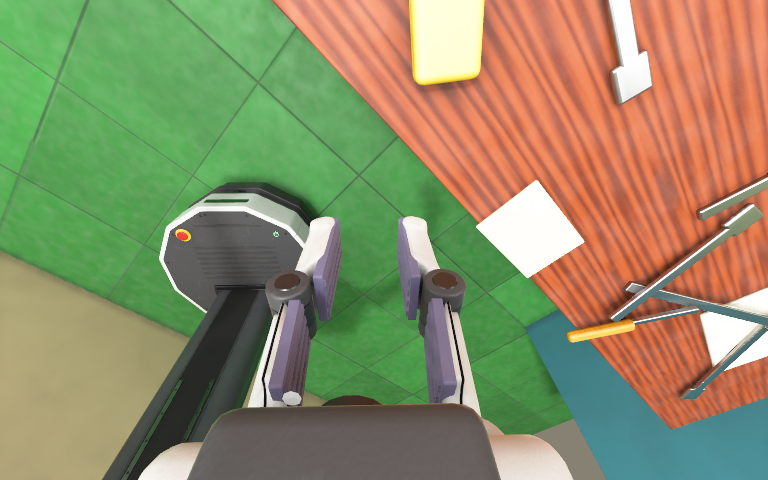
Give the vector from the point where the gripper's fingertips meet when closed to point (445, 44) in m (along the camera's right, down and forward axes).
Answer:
(0.059, -0.173, 0.113)

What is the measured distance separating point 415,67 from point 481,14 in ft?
0.21

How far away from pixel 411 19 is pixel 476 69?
0.07 metres

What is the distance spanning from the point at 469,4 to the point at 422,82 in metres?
0.07

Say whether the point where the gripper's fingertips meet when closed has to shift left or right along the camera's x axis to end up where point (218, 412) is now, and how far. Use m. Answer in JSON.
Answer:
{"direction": "left", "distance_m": 0.406}

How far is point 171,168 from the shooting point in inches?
43.58

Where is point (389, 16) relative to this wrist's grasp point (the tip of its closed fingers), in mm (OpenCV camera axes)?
(12, -207, 125)

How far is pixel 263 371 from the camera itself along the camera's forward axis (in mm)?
75

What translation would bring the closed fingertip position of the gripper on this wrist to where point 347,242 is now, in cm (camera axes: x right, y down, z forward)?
(-15.7, 0.4, 118.1)

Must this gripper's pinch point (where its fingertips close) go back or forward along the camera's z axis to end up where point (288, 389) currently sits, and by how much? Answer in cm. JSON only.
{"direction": "back", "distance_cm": 6.2}

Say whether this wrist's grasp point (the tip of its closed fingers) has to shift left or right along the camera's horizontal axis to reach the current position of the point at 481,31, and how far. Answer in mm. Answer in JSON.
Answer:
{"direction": "right", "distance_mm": 89}

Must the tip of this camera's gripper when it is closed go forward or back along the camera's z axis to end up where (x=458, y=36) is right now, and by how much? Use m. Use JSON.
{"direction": "forward", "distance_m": 0.110}

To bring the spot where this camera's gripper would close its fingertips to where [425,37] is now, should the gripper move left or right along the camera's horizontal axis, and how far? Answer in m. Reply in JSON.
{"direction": "right", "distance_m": 0.042}

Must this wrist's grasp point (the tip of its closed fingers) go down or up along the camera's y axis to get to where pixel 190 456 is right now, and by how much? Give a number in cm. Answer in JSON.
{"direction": "down", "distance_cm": 2.8}

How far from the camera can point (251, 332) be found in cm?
93.4

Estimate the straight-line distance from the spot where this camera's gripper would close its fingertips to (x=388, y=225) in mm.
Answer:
1141

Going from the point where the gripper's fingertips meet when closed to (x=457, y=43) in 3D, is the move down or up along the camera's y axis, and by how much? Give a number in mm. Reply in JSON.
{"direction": "up", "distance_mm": 174}

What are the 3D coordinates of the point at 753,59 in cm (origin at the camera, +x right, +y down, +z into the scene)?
(36.5, -17.8, 28.9)

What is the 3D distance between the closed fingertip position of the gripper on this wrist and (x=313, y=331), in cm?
4.2

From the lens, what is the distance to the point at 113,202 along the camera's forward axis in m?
1.18
